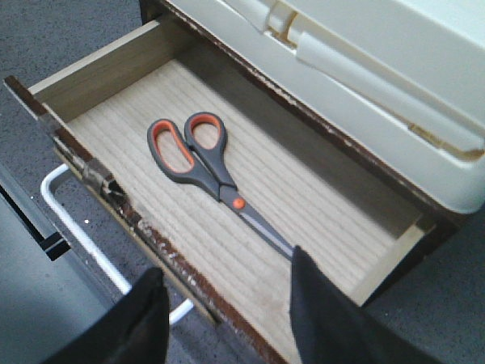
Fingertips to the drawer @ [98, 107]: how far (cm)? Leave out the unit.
33.7

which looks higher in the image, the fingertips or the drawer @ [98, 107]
the drawer @ [98, 107]

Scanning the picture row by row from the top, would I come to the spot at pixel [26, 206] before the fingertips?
yes

